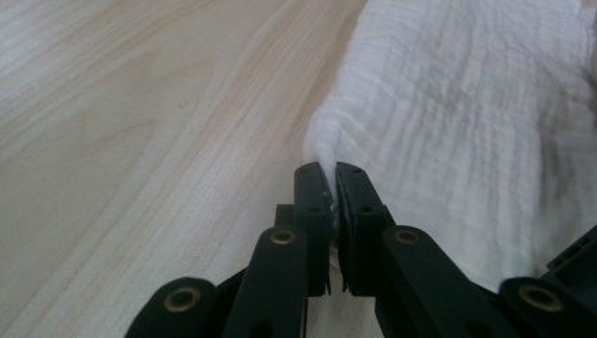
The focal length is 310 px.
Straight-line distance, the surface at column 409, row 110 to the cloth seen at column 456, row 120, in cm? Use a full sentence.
The 3D distance between the surface at column 409, row 110 and the cloth seen at column 456, row 120 comes to 2.9 cm.
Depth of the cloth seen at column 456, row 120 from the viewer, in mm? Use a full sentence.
The distance from the camera to the cloth seen at column 456, row 120 is 152 mm.
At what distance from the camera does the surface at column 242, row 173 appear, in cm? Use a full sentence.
In this image, the depth of the surface at column 242, row 173 is roughly 11.6 cm.
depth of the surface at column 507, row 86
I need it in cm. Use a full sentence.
Seen from the camera, the surface at column 507, row 86 lies at a depth of 17.5 cm.
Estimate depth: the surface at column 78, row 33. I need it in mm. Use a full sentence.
Looking through the camera, the surface at column 78, row 33 is about 129 mm away.
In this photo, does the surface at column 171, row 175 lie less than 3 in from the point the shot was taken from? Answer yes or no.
no
